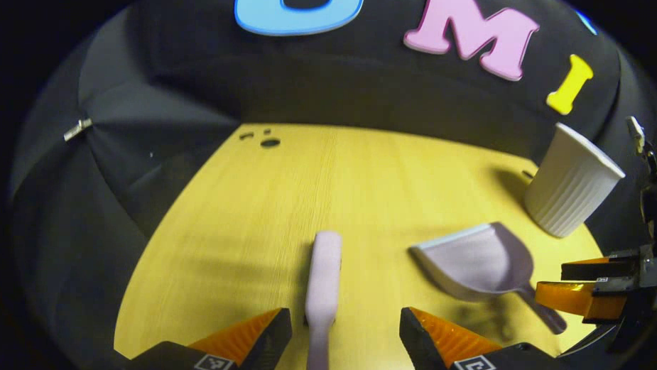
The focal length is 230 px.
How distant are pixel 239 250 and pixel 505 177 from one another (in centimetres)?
64.7

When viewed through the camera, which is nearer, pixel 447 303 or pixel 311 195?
pixel 447 303

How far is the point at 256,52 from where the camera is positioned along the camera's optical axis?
1.307 ft

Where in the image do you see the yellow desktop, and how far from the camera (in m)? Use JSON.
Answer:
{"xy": [286, 207], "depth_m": 0.363}

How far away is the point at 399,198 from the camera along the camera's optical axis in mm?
393

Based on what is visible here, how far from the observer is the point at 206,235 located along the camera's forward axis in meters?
0.31

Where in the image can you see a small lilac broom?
[322,300]

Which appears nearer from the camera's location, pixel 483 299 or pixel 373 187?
pixel 483 299

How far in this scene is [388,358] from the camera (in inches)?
6.80

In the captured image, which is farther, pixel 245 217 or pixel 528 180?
pixel 528 180

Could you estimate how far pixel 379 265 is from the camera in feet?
0.93

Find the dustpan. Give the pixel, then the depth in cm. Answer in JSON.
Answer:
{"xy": [478, 260], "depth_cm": 27.1}

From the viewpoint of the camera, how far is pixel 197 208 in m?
0.35

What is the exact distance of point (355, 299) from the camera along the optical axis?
240 millimetres

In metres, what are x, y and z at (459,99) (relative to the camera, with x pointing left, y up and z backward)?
(-0.328, 0.264, -0.477)

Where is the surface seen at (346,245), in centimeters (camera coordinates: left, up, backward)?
(-2.6, -9.6, -30.8)

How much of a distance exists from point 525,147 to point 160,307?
990 mm

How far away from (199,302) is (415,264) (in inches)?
11.74

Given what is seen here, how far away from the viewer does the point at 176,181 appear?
48.2 cm

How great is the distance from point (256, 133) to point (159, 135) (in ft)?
0.91
